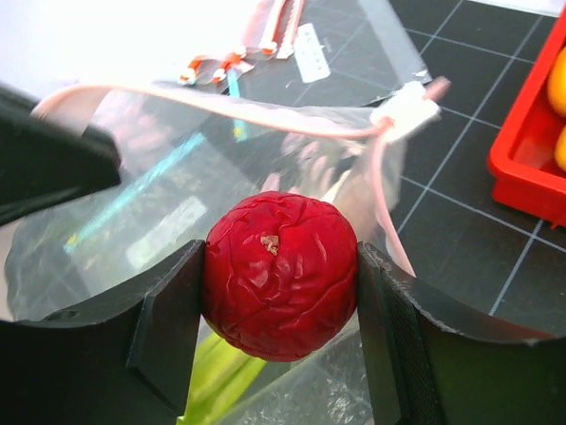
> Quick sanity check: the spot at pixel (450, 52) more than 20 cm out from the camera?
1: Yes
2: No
1: Yes
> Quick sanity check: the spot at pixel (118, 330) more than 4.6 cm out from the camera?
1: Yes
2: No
1: Yes
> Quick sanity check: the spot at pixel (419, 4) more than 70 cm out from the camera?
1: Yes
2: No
2: No
